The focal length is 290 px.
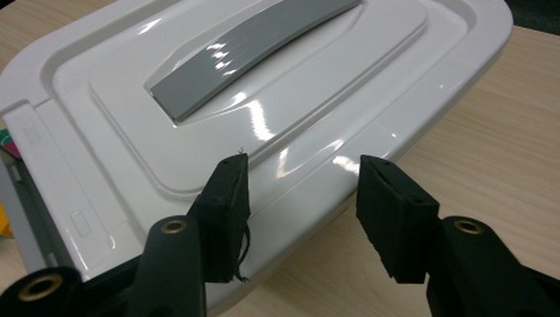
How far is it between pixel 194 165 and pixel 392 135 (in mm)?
104

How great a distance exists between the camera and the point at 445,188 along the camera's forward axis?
0.795 ft

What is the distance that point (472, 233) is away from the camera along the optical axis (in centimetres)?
6.6

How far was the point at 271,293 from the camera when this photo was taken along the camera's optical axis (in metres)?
0.211

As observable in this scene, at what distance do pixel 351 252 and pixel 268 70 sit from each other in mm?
149

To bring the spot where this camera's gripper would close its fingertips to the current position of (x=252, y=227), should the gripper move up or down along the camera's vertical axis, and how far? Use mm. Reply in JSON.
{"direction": "down", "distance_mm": 20}

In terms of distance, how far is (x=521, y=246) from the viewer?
216 millimetres

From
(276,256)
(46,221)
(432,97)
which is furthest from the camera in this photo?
(432,97)

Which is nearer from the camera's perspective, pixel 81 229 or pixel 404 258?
pixel 404 258

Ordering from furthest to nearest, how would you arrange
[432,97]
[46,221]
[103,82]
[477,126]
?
[477,126] > [103,82] > [432,97] > [46,221]

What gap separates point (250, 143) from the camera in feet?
0.524

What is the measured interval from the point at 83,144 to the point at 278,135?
11.1 cm

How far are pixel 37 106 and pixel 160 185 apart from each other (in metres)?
0.105

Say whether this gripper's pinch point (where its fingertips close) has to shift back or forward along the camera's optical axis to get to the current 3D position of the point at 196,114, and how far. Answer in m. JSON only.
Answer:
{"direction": "forward", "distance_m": 0.062}

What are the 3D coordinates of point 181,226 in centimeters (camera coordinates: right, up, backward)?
(-2.4, -1.6, -6.9)

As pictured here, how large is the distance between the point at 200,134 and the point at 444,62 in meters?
0.152

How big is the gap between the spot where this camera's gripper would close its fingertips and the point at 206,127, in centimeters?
8.1

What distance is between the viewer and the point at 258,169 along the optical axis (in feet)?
0.497

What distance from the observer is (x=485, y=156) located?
0.835ft

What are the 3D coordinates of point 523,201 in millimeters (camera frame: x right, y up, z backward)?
(200, -35, -233)

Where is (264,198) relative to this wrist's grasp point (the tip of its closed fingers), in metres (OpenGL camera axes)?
(-0.015, -0.012, -0.017)

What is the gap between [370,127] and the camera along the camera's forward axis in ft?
0.484

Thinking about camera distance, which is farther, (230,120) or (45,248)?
(230,120)

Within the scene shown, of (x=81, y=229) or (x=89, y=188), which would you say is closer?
(x=81, y=229)

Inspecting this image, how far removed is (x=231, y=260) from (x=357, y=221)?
0.577 ft

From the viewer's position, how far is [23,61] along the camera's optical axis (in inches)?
7.80

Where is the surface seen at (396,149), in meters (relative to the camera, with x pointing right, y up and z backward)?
(0.055, 0.004, -0.135)
